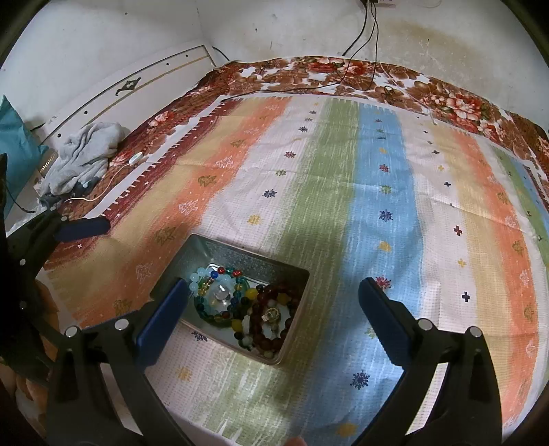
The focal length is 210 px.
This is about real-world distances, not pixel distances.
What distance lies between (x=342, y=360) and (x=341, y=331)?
3.3 cm

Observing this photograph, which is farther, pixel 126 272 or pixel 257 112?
pixel 257 112

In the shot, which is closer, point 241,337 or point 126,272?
point 241,337

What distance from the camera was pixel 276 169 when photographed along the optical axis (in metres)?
0.39

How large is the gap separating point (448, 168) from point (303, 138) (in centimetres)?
35.0

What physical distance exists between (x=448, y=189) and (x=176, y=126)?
78.5cm

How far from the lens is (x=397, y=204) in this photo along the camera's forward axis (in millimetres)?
301

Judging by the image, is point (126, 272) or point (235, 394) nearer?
point (235, 394)

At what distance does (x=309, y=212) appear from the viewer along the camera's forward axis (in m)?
0.32

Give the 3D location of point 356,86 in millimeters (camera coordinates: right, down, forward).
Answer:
(319, -527, 654)

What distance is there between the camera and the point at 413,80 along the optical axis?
1.970 feet

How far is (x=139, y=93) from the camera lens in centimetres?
68.2

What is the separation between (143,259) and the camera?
0.29 metres

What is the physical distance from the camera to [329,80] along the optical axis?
69.8 centimetres

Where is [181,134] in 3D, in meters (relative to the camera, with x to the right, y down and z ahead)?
(-0.286, -0.269, 0.564)

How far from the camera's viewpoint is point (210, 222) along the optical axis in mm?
322

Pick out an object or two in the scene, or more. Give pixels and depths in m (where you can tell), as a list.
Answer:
- floral blanket (326, 71): 0.752 m
- white headboard (102, 89)
- striped cloth (343, 171): 0.366 m
- open metal tin (192, 252): 0.236 m
- stained white wall (137, 27)
- crumpled grey garment (85, 154)

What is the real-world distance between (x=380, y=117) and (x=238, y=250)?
552 mm
